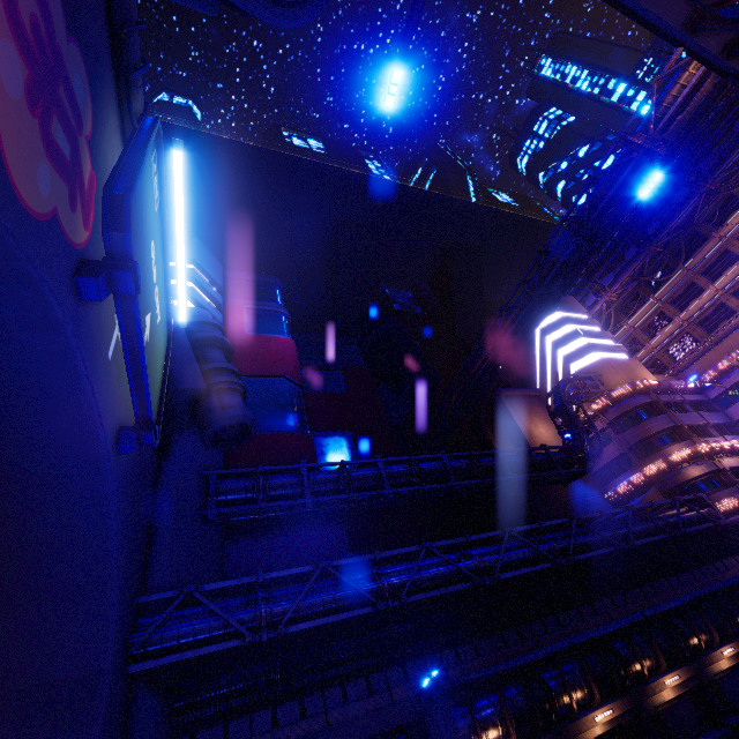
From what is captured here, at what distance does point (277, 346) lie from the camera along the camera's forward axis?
31609 mm

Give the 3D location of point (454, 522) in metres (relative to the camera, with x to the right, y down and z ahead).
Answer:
(10.33, 18.62, 44.97)

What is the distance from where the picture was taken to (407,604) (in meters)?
16.2

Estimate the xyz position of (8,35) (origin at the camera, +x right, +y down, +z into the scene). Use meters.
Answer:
(-3.95, -3.66, 4.04)

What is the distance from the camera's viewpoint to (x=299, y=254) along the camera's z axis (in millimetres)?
71062

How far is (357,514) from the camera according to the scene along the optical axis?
31.6 m

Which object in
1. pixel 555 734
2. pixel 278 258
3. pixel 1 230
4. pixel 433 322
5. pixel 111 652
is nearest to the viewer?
pixel 1 230

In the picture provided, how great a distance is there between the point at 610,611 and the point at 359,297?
186 feet

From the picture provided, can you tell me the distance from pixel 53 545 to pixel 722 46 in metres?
20.5

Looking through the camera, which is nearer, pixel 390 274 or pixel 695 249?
pixel 695 249

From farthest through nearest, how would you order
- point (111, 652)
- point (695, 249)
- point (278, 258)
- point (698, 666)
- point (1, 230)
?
point (278, 258) > point (695, 249) > point (698, 666) > point (111, 652) > point (1, 230)

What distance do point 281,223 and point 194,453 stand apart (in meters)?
55.2

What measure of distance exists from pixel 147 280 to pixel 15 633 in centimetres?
946

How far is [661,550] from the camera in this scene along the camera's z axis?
23.3m

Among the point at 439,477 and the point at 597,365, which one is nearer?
the point at 439,477

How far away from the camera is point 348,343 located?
4775cm

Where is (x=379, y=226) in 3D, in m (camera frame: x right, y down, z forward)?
(1.89, -27.47, 71.19)

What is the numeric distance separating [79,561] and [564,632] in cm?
2051

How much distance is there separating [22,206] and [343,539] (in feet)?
68.8

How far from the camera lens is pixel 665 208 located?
48.1 meters

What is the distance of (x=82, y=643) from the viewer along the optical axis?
9680 millimetres

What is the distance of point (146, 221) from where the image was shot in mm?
8836

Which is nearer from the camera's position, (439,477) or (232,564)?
(232,564)
